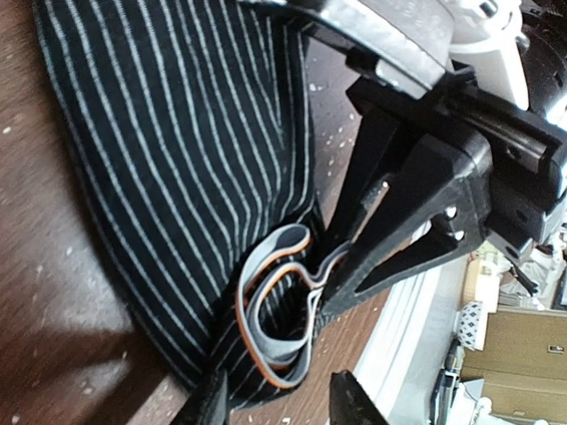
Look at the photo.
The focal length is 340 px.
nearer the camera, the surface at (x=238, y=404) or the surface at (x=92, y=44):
the surface at (x=92, y=44)
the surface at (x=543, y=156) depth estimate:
3.2 in
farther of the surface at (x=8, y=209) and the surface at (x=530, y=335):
the surface at (x=530, y=335)
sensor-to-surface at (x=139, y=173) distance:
3.3 in
